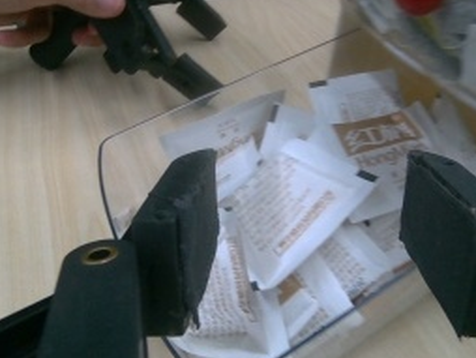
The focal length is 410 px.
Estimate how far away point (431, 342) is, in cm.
19.1
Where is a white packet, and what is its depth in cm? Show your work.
Position in the image: (297, 199)
Opposite edges: (257, 173), (323, 239)
Size in pixels = √((323 − 257)² + (239 − 173)²) = 93 px
True size ≈ 3.8 cm
Distance from the camera = focal length × true size / size in pixels = 410 × 3.8 / 93 = 16.8 cm
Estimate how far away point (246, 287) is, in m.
0.16
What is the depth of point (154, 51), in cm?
25.9
